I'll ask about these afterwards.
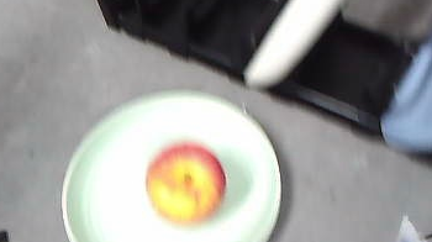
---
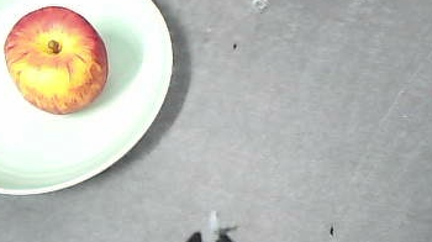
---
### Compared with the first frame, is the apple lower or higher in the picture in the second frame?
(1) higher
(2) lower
1

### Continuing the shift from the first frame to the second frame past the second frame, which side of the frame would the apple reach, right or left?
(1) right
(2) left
2

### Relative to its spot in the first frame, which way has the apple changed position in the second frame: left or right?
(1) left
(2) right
1

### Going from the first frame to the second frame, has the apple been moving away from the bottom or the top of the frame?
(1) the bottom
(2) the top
1

